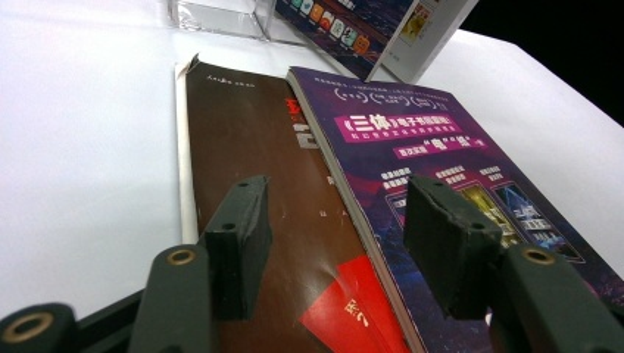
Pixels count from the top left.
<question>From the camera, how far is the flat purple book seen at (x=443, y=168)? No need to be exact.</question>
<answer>23 cm</answer>
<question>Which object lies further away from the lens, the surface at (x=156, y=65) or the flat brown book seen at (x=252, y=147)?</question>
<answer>the surface at (x=156, y=65)</answer>
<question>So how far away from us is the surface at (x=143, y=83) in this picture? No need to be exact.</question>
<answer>20 cm</answer>
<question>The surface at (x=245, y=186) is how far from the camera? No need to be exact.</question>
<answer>10 cm</answer>
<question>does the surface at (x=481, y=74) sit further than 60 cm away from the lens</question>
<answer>no</answer>
